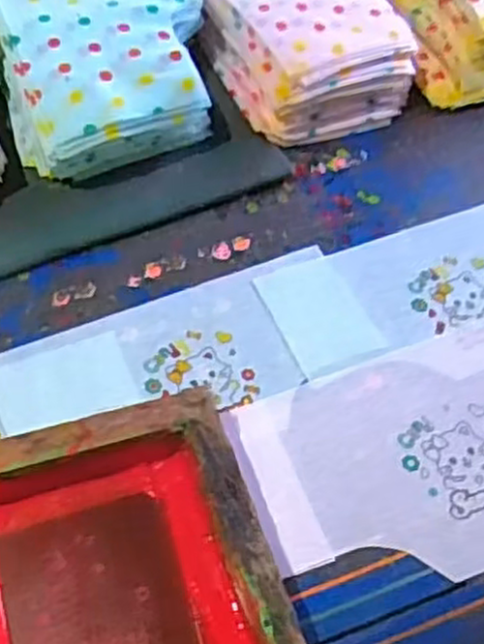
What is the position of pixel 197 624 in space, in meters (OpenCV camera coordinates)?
(-0.027, 0.190, 0.448)

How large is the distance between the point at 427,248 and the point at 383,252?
0.037 m

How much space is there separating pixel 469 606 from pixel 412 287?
0.254m

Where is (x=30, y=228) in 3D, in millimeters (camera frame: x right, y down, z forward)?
(-170, -74, 600)

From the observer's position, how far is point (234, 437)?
0.521 meters

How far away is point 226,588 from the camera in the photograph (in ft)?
1.502

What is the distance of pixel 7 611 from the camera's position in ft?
1.410

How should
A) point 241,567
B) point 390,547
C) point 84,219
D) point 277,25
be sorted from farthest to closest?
point 277,25 → point 84,219 → point 390,547 → point 241,567

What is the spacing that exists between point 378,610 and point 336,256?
286 mm

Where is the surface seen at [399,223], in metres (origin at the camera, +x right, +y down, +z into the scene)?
(0.129, -0.078, 0.660)

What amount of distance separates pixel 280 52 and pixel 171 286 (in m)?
0.220

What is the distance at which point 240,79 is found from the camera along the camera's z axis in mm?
715

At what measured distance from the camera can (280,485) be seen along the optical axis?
50.6 cm

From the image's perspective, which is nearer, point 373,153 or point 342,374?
point 342,374

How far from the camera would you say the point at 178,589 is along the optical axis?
459 mm

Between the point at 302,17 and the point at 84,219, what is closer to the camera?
the point at 84,219

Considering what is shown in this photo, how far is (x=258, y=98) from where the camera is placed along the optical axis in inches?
27.52

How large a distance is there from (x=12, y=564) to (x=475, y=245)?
44.9 centimetres

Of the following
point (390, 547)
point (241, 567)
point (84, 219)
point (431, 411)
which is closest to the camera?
point (241, 567)

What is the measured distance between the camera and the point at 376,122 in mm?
734

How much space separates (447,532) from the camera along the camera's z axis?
1.656 feet

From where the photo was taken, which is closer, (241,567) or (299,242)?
(241,567)

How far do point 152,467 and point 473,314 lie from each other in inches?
11.19
